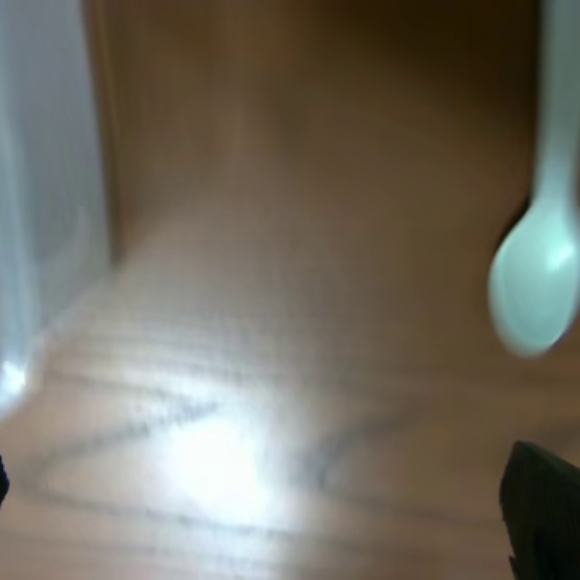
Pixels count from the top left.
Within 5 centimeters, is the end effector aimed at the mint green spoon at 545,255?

no

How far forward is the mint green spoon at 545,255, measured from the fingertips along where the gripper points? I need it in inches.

4.4 inches

